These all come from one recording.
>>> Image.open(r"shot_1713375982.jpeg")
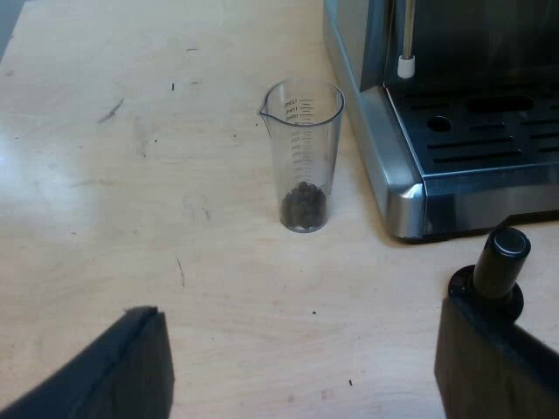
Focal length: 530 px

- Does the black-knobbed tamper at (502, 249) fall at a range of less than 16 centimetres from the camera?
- Nope.
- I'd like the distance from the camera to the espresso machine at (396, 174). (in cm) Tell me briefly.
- 38.8 centimetres or so.
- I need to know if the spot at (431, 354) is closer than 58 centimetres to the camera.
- Yep.
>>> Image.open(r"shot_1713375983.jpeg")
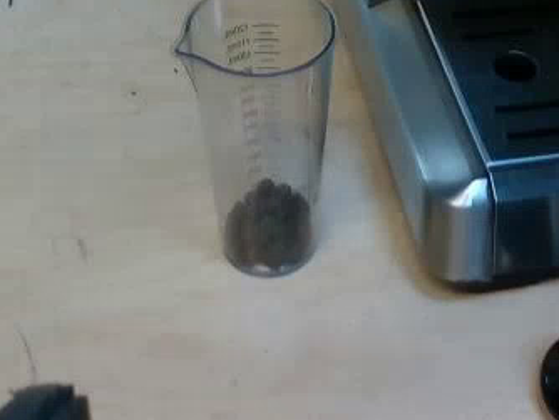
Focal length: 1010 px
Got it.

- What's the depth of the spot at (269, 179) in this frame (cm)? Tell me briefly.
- 37.8 centimetres.
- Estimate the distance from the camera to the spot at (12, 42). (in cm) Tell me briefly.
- That's 53.1 centimetres.
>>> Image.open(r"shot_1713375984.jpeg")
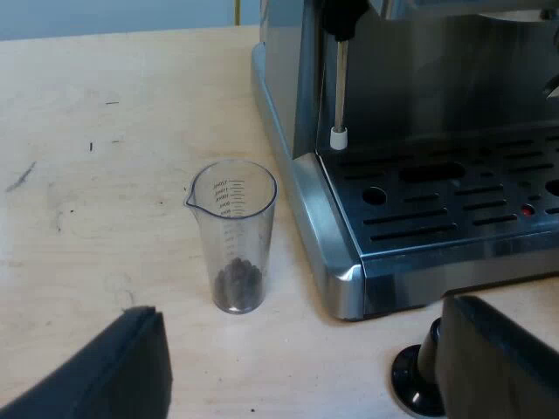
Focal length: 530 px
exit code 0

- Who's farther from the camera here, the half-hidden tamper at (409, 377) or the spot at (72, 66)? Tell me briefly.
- The spot at (72, 66) is farther.
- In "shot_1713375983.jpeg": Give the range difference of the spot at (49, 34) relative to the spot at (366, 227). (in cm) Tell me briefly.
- 9.2 centimetres farther.
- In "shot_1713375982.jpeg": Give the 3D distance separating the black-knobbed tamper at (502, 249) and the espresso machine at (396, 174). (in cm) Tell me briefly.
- About 9.7 centimetres.
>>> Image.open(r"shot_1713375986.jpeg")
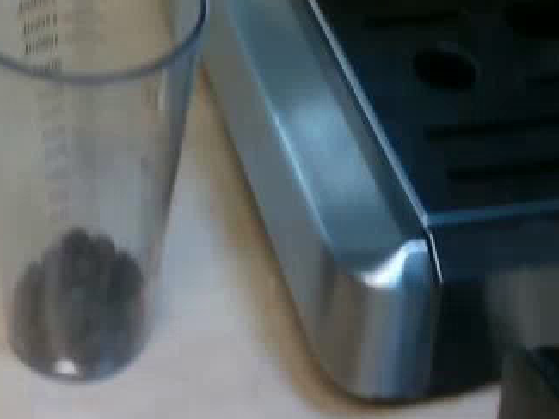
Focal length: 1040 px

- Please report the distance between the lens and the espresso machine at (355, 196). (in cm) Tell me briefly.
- About 27.0 centimetres.
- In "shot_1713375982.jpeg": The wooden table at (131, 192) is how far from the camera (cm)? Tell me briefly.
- Somewhere near 45.7 centimetres.
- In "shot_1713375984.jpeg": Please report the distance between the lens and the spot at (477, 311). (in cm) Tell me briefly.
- Close to 10.5 centimetres.
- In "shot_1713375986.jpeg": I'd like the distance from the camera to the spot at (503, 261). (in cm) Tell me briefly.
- 26.2 centimetres from the camera.
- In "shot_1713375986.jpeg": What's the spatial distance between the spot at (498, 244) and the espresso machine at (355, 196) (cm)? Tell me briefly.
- approx 3.7 centimetres
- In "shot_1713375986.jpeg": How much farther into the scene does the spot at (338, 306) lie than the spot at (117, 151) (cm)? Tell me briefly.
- 5.0 centimetres more distance.
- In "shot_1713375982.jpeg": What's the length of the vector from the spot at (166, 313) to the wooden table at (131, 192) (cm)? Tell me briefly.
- Somewhere around 12.8 centimetres.
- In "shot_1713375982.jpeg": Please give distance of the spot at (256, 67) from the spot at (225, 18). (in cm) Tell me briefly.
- Approximately 10.8 centimetres.
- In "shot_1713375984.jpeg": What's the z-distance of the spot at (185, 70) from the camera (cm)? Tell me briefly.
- Roughly 60.4 centimetres from the viewpoint.
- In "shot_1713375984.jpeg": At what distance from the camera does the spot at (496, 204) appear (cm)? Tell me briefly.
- Around 40.6 centimetres.
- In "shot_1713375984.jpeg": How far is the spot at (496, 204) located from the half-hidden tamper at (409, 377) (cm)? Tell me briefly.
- Looks like 15.0 centimetres.
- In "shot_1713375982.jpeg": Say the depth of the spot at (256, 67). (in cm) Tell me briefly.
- It's 57.1 centimetres away.
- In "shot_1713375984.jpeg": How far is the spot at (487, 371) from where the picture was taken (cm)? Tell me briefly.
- The camera is 9.4 centimetres from the spot at (487, 371).
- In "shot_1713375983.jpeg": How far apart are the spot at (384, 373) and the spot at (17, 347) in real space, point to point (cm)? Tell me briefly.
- Around 14.4 centimetres, point to point.
